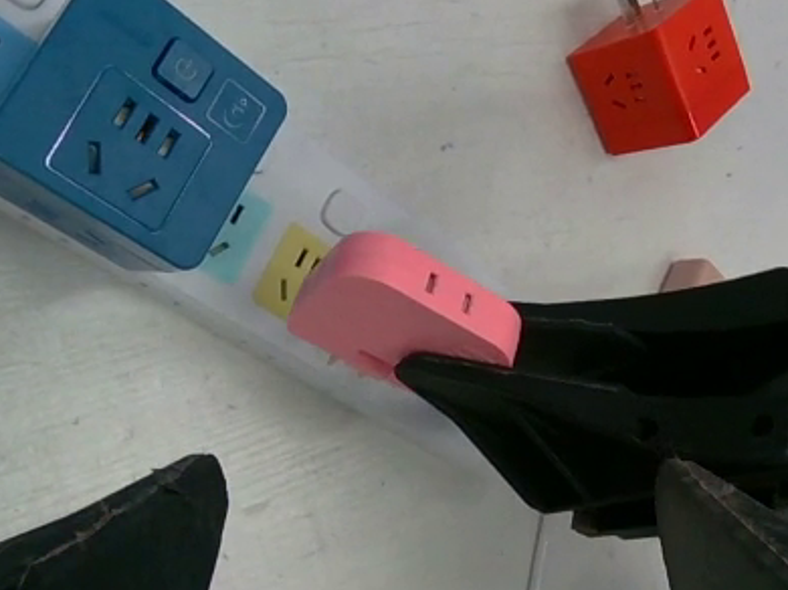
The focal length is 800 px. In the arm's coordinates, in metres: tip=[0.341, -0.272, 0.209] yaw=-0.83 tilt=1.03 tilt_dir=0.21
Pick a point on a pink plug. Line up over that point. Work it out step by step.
Pink plug: pixel (380, 300)
Spot straight below the gripper: (128, 411)
Offset right in the picture ≈ 0.037 m
Offset up in the picture ≈ 0.038 m
Picture right, in the arm's axes = (cos(yaw), sin(yaw)) = (cos(-0.83), sin(-0.83)) = (0.675, -0.738)
Picture up, in the arm's axes = (-sin(yaw), cos(yaw)) = (0.738, 0.675)
Move = offset right × picture right + offset up × picture up = 0.037 × (0.675, -0.738) + 0.038 × (0.738, 0.675) = (0.053, -0.002) m
Goal = tip + move = (0.341, -0.272) + (0.053, -0.002) = (0.394, -0.274) m
Length of the move = √(0.053² + (-0.002)²) = 0.053 m
Lined up before the move (within 0.02 m)? 0.053 ≥ 0.02, so no
